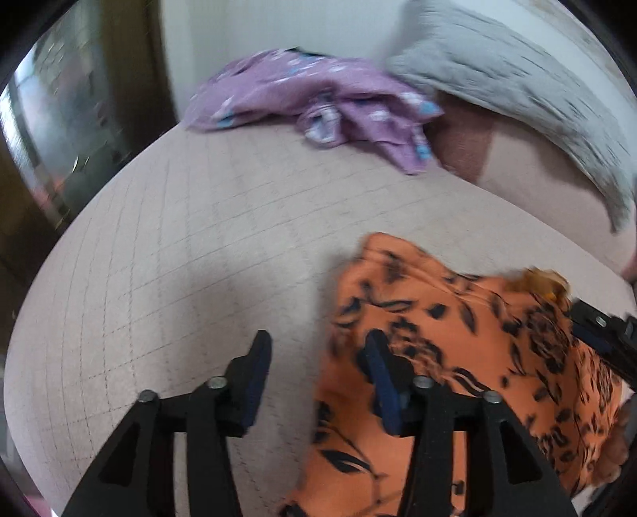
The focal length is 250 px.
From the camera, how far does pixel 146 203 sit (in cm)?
25.3

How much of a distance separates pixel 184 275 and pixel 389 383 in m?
0.195

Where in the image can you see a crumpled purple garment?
(319, 100)

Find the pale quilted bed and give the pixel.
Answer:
(179,259)

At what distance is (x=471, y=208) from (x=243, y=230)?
1.017ft

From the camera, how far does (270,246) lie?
0.225m

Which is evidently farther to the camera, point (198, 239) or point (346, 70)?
point (346, 70)

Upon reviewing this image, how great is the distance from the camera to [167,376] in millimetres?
149

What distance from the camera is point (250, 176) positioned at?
28.0cm

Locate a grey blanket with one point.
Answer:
(518, 88)

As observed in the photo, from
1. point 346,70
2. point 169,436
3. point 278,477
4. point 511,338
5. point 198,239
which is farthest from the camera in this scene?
point 346,70

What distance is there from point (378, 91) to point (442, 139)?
191 mm

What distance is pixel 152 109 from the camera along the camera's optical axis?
558mm

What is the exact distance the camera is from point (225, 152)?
1.009 ft

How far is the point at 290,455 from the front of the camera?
0.421 feet

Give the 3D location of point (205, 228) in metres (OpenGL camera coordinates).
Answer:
(-0.117, 0.046, -0.233)

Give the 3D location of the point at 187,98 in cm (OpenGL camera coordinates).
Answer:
(-50.1, 67.0, -66.2)

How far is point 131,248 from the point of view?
21.3cm

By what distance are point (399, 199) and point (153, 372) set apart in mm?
316

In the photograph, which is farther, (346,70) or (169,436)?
(346,70)
